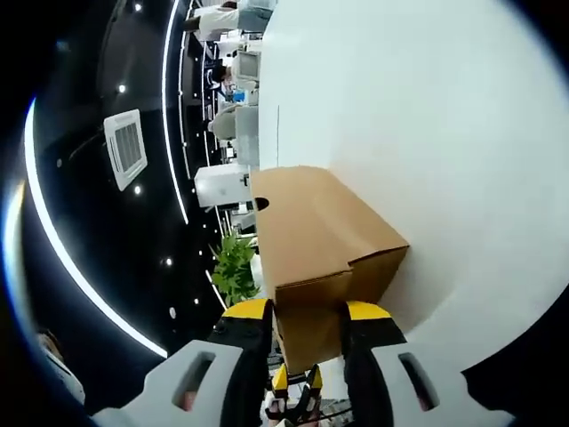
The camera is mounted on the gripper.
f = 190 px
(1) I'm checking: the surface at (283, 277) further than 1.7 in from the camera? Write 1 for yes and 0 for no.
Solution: 1
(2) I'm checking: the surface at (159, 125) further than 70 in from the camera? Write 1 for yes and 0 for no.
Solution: 1
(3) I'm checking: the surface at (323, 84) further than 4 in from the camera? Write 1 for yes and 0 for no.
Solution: 1
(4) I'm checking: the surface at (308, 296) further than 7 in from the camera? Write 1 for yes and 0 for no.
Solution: 0
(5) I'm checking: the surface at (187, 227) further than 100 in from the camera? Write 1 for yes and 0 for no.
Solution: 1
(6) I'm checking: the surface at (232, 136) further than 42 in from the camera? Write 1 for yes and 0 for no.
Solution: 1
